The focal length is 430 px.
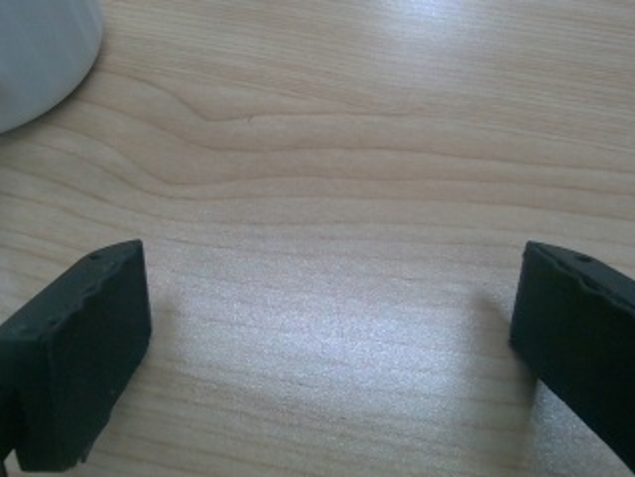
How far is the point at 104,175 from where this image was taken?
0.392ft

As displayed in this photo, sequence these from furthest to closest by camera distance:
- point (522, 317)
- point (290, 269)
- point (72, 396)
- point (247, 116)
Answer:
point (247, 116) → point (290, 269) → point (522, 317) → point (72, 396)

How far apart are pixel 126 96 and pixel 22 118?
0.099 ft

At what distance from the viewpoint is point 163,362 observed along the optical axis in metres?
0.10

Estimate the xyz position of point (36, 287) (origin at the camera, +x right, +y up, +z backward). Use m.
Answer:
(-0.071, -0.012, -0.104)

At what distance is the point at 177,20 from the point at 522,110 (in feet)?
0.40

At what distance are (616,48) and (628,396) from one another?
0.441ft

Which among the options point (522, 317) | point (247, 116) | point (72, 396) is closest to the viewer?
point (72, 396)

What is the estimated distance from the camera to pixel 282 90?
0.14 metres

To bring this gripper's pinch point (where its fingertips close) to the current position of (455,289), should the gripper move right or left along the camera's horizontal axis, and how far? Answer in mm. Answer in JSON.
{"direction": "right", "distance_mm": 32}

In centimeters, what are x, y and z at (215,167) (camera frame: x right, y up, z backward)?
(-2.9, 2.0, -12.2)

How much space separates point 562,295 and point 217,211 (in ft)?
0.27

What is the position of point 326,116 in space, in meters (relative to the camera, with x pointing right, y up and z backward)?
(0.003, 0.038, -0.133)

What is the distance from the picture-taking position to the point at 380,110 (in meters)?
0.14

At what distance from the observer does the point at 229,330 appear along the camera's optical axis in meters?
0.10

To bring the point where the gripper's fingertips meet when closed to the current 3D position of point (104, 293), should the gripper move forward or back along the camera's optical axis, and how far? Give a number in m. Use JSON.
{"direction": "back", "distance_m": 0.043}

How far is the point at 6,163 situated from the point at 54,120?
0.063 feet

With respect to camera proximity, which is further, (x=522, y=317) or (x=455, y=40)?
(x=455, y=40)

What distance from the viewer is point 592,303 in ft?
0.23

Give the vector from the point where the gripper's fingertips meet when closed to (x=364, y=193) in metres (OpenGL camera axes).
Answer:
(0.010, 0.019, -0.008)

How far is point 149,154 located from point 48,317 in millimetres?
75

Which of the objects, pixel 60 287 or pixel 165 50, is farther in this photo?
pixel 165 50

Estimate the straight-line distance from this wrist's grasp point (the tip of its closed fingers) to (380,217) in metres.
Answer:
0.02

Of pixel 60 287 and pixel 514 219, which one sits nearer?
pixel 60 287

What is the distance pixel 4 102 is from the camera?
0.11 m

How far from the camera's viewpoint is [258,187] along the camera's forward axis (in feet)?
0.39

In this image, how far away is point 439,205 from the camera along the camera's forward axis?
12.0 centimetres
